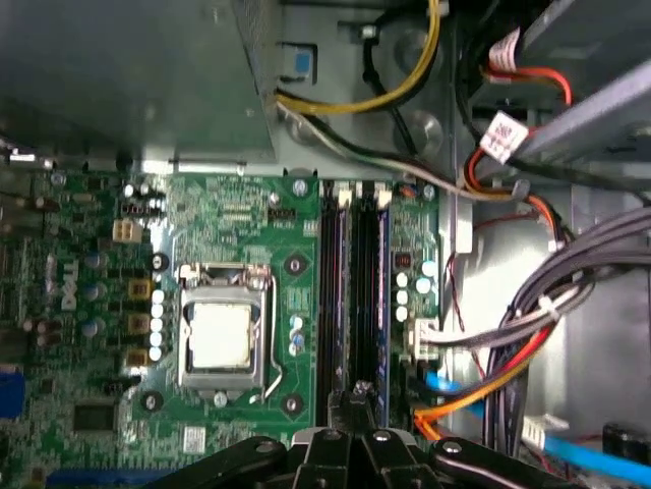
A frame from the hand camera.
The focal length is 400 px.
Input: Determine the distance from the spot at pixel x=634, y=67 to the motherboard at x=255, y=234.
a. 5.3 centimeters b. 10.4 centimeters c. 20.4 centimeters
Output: c
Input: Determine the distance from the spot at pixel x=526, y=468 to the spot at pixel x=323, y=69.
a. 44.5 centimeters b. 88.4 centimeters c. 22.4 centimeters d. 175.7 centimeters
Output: c
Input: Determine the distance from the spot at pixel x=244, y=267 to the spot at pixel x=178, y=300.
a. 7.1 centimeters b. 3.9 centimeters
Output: b
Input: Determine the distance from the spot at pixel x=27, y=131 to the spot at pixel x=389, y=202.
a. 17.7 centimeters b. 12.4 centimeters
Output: a
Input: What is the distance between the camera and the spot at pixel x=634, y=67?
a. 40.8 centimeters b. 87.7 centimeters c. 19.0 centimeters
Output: c
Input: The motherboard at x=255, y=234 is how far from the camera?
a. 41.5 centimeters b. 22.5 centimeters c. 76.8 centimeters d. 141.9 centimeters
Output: b
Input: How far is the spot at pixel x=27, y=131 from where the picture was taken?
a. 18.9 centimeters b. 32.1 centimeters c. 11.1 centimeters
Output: a
